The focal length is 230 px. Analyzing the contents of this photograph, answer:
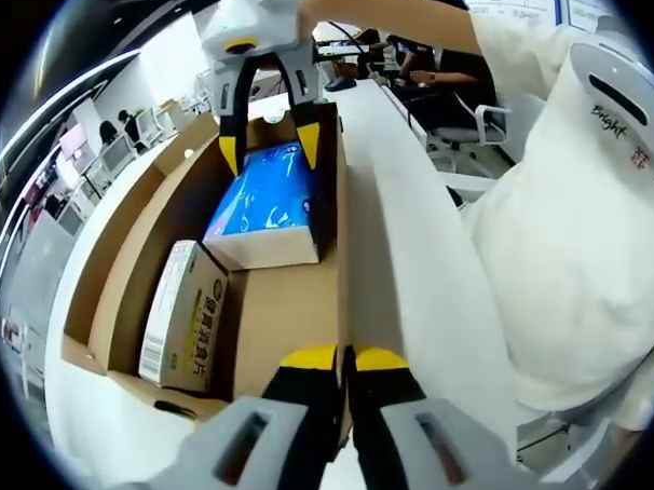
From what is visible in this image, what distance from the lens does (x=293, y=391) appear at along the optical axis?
0.205 feet

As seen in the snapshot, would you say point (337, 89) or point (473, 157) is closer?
point (337, 89)

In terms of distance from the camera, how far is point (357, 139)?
1.099ft

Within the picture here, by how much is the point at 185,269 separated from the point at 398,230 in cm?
19.3

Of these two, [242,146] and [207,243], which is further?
[242,146]

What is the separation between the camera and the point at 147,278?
13.5 centimetres

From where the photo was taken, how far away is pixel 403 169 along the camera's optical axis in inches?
10.62

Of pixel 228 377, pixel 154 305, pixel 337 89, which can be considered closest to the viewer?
pixel 154 305

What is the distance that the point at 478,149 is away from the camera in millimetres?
1376

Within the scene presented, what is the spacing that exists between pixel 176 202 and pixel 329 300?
0.165 meters

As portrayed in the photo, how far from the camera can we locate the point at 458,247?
0.622 feet

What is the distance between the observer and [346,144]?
33.1 centimetres

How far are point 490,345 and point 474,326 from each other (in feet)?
0.074

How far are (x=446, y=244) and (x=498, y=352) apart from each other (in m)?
0.112

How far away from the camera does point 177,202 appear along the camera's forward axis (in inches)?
6.93

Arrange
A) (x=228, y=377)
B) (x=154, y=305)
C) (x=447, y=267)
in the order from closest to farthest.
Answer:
(x=154, y=305), (x=228, y=377), (x=447, y=267)

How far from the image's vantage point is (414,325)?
158 mm

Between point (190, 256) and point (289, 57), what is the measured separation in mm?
186

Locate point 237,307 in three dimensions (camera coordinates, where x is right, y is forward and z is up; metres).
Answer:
(-0.082, 0.193, -0.057)

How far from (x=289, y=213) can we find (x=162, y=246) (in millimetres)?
115

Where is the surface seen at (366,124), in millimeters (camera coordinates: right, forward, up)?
(69, 367, 218)

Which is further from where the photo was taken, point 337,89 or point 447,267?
point 337,89

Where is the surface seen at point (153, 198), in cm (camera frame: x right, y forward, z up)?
(-25.6, 25.8, 6.9)
